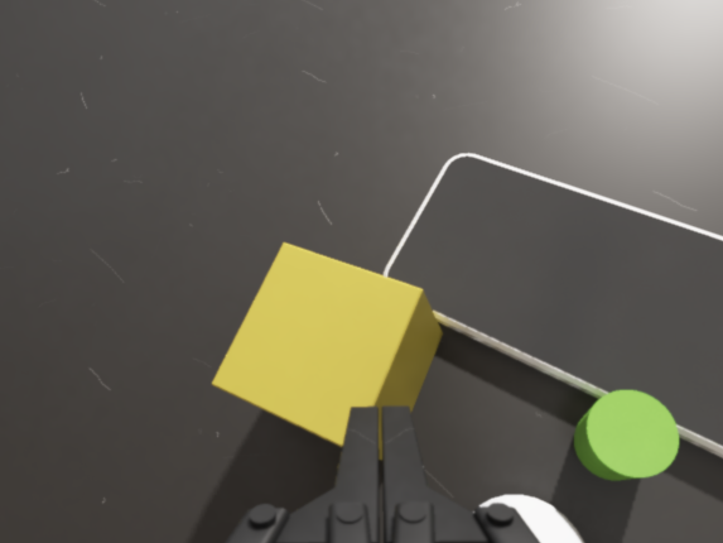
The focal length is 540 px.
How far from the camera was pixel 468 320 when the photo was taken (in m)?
0.204

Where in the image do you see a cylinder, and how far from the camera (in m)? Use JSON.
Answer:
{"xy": [626, 436], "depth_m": 0.149}

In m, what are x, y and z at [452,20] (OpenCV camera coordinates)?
(0.047, -0.128, 0.273)

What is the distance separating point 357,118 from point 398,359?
14.4 cm

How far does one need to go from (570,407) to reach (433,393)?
50mm

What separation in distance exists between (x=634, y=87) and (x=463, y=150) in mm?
78

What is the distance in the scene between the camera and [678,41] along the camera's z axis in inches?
9.24

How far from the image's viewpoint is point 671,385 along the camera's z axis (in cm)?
17.8

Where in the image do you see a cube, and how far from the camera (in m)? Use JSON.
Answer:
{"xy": [329, 344], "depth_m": 0.167}

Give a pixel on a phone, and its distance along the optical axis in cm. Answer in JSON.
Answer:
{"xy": [605, 299], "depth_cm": 19.4}

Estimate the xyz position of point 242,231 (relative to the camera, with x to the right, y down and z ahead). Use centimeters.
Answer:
(-5.6, -1.9, 25.7)

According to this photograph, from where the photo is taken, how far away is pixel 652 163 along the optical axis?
21.7 centimetres

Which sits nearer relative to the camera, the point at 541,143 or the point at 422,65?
the point at 541,143

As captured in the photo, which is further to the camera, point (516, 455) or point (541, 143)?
point (541, 143)

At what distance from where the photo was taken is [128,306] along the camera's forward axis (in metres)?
0.258

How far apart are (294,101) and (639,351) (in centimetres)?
20.0

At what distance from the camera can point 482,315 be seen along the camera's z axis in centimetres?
20.3

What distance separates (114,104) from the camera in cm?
31.5

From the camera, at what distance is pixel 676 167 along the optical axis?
0.700ft

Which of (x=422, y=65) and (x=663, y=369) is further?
(x=422, y=65)
